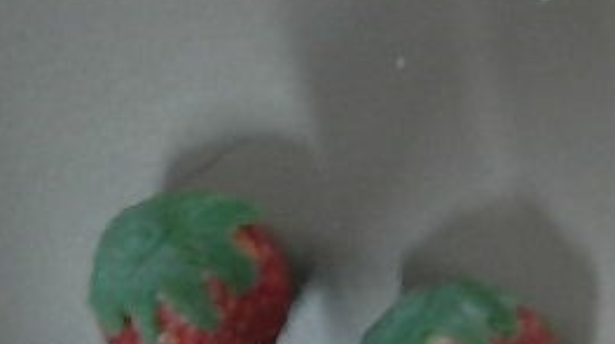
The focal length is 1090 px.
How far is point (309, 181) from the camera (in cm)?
18.5
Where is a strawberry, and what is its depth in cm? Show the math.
Position in the image: (190, 296)
Opposite edges: (100, 239), (280, 329)
Apparent size = √((280 - 100)² + (329 - 239)²) = 201 px
Physical size ≈ 3.2 cm
Distance from the camera = focal length × physical size / apparent size = 1090 × 3.2 / 201 = 17.4 cm
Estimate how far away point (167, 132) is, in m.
0.19
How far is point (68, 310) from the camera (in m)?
0.20
